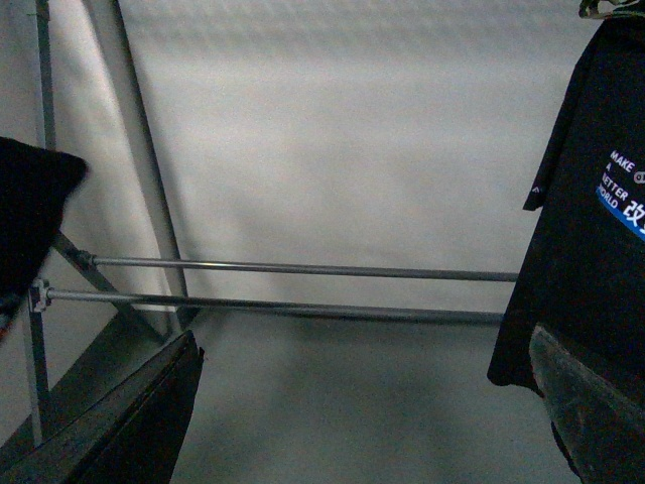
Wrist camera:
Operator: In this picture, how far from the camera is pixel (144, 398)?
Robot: about 7.5 cm
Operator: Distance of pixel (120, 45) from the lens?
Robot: about 104.6 cm
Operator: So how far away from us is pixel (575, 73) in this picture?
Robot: about 62.9 cm
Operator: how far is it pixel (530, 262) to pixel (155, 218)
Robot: about 106.4 cm
